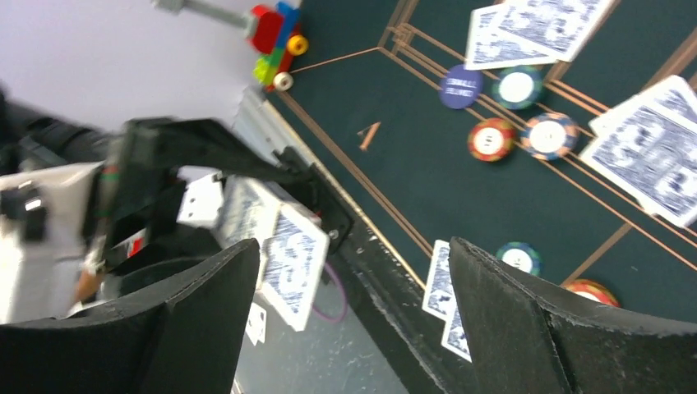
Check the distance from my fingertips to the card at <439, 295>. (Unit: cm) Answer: 29.2
